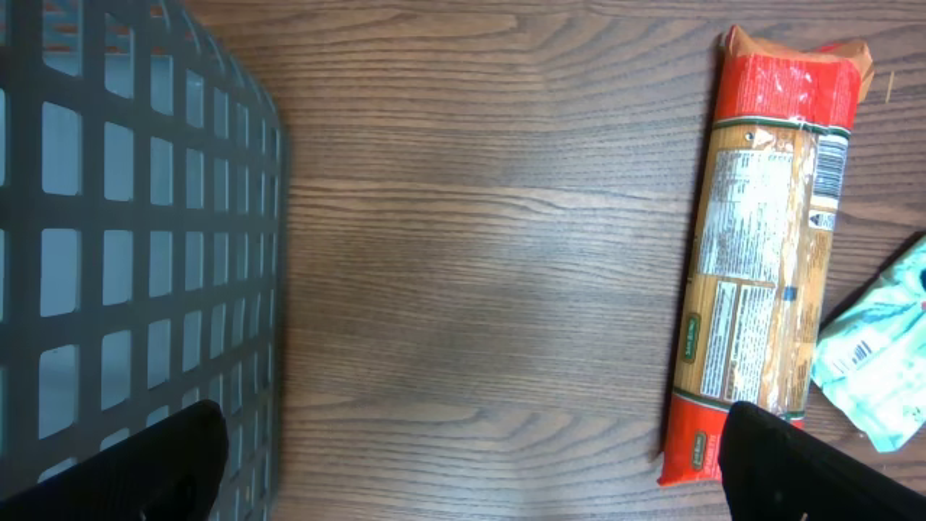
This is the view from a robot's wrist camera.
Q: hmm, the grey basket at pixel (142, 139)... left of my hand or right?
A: Confirmed: left.
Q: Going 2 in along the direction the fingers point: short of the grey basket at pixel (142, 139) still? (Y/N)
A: Y.
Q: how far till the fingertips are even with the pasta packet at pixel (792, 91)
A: 23.6 cm or so.
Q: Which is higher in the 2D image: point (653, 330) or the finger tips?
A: In the 2D image, point (653, 330) appears higher than the finger tips.
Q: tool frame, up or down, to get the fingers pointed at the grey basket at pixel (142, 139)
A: Move the gripper up.
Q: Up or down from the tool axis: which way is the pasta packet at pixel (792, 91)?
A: It's up.
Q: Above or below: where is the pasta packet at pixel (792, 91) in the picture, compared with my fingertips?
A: The pasta packet at pixel (792, 91) appears above the fingertips in the picture.
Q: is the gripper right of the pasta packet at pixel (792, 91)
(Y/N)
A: N.
